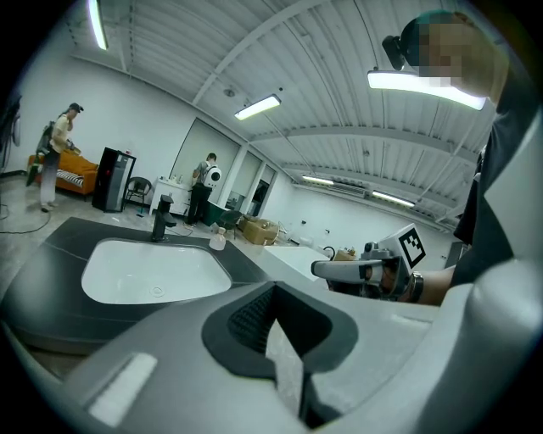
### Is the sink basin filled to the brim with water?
No, it looks empty.

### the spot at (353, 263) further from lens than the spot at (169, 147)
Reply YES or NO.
NO

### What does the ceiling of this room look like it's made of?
It looks like ribbed metal sheeting held up by beams.

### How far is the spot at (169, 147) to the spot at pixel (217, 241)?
324 centimeters

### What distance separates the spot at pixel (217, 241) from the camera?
57 centimeters

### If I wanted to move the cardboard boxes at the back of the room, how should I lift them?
Support each box from underneath with both hands, in case the bottom is weak or the contents are heavy.

